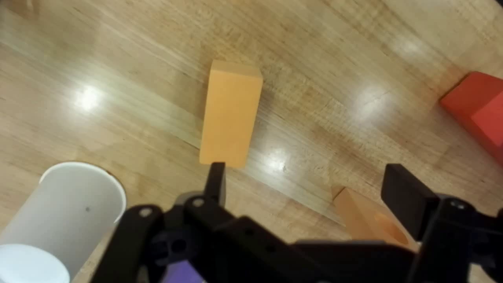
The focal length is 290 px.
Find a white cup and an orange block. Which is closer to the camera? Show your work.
White cup: at (74, 206), depth ≈ 22.6 cm
Orange block: at (234, 85), depth ≈ 19.5 cm
Compare the depths: 19.5 < 22.6
Closer: orange block
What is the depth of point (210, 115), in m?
0.203
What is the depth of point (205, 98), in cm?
23.7
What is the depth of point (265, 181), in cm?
28.3
